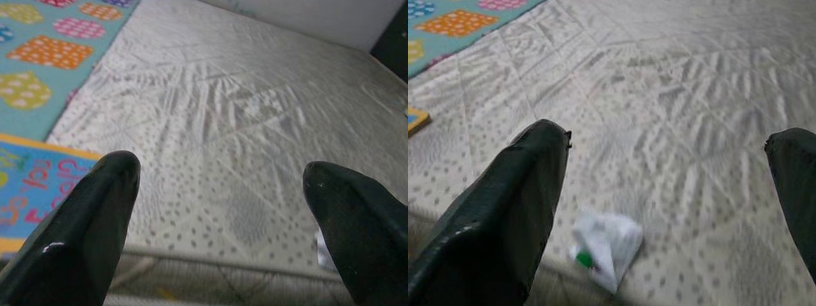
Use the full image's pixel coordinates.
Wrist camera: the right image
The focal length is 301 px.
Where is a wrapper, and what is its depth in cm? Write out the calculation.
Location: (602, 247)
Endpoints: (573, 229), (632, 261)
Size in pixels = √((632 − 573)² + (261 − 229)²) = 67 px
Physical size ≈ 7.2 cm
Distance = focal length × physical size / size in pixels = 301 × 7.2 / 67 = 32.3 cm
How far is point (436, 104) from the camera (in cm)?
49.9
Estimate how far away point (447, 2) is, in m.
0.809
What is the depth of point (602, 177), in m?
0.412
